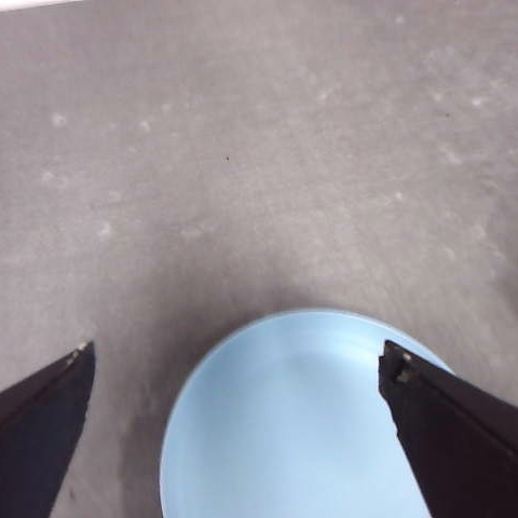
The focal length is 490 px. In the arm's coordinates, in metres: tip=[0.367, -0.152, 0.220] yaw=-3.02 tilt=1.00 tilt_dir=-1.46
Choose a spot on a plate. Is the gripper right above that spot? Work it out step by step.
Plate: pixel (305, 432)
Spot straight below the gripper: (231, 505)
Gap right in the picture ≈ 0.048 m
Gap up in the picture ≈ 0.043 m
Picture right, in the arm's axes = (cos(yaw), sin(yaw)) = (cos(-3.02), sin(-3.02)) = (-0.993, -0.121)
Picture up, in the arm's axes = (-sin(yaw), cos(yaw)) = (0.121, -0.993)
Move = gap right × picture right + gap up × picture up = 0.048 × (-0.993, -0.121) + 0.043 × (0.121, -0.993) = (-0.042, -0.049) m
Goal = tip + move = (0.367, -0.152) + (-0.042, -0.049) = (0.325, -0.201) m
Distance to move = √((-0.042)² + (-0.049)²) = 0.065 m
Lined up (within 0.02 m)? 0.065 ≥ 0.02, so no
